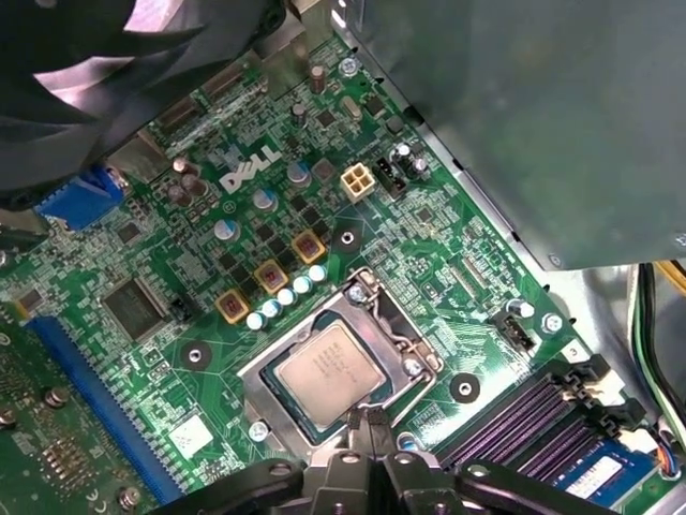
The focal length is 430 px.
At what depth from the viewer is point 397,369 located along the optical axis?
161 mm

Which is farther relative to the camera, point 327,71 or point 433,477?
point 327,71

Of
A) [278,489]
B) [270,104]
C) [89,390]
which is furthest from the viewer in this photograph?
[270,104]

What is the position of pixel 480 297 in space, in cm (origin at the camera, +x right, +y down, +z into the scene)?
(5.5, 1.4, 17.0)

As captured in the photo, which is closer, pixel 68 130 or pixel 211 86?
pixel 68 130

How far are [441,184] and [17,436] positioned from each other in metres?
0.16

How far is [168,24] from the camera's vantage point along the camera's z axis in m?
0.11

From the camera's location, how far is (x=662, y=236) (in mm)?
110

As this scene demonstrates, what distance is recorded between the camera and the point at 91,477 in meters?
0.13

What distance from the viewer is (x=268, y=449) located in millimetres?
162

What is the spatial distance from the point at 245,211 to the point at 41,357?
8.9 cm

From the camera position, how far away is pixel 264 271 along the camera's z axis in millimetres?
161

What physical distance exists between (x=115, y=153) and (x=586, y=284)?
0.19m

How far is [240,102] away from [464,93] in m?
0.09

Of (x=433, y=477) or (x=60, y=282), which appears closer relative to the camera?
(x=433, y=477)

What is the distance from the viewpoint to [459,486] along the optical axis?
96 millimetres

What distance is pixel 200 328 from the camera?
16.6 cm

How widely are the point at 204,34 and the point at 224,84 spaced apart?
0.06m

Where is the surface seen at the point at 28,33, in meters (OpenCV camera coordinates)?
(-0.058, -0.042, 0.078)

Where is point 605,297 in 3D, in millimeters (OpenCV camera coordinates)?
(112, 15, 180)

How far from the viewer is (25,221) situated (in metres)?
0.16

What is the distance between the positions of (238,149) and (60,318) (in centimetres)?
9.6

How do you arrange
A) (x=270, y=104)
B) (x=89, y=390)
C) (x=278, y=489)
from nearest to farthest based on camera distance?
(x=278, y=489) → (x=89, y=390) → (x=270, y=104)
